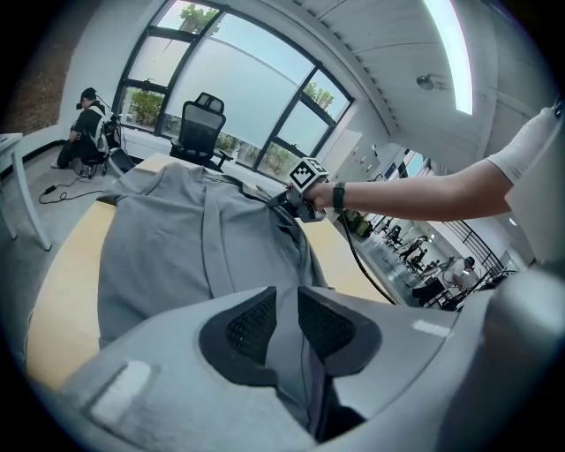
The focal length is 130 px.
Input: Pixel x=241, y=244 closer than pixel x=380, y=135? Yes or no?
Output: Yes
Input: From this vantage point, how far off is pixel x=243, y=169, in feet?
Output: 6.6 feet
Input: Looking at this photo, is pixel x=259, y=172 or pixel x=202, y=121 farther from where the picture was taken?
Output: Pixel x=259, y=172
Input: What depth does the camera see pixel x=202, y=262 at, in feet?
Output: 0.7 feet
Input: From the camera, how far is pixel x=360, y=213, in feet?
Output: 9.9 feet
Input: Pixel x=241, y=244 to pixel x=202, y=262, how far, in feet?
Output: 0.3 feet
